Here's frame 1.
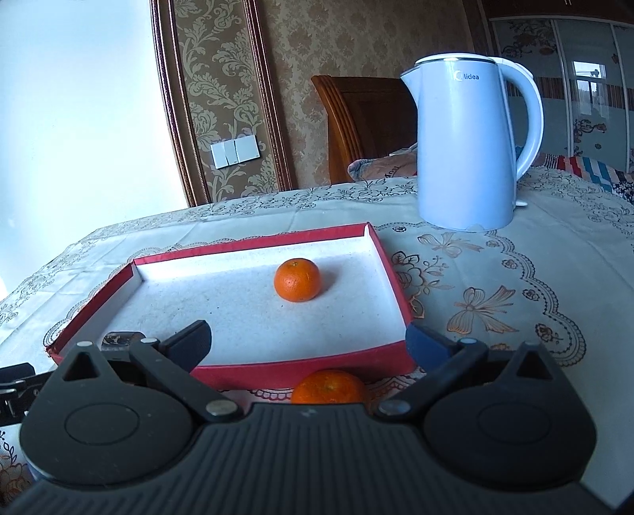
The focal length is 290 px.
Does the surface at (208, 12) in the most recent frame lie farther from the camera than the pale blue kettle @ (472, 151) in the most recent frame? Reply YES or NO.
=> YES
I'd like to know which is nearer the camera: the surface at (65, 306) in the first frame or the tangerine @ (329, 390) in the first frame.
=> the tangerine @ (329, 390) in the first frame
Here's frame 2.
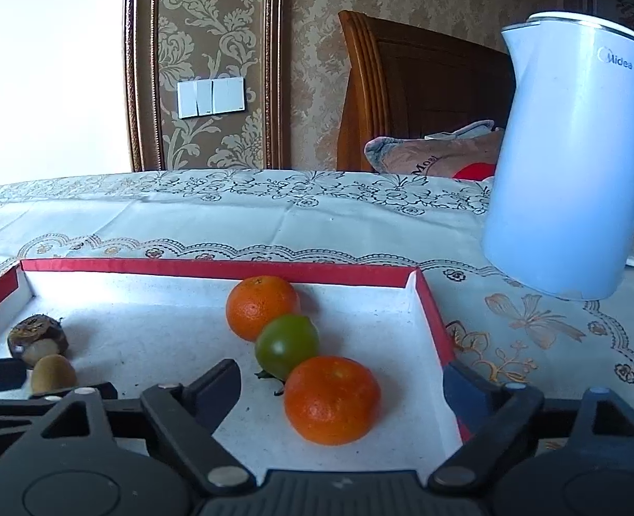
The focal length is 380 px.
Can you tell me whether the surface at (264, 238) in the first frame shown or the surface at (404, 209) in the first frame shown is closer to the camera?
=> the surface at (264, 238) in the first frame shown
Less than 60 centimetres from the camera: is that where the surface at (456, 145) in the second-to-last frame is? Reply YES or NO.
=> YES
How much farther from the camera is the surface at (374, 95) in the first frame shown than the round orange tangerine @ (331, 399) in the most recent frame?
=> 110.9 centimetres
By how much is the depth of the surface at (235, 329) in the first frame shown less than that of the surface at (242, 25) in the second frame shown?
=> 59.5 centimetres
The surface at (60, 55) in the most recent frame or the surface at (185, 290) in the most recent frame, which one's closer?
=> the surface at (185, 290) in the most recent frame
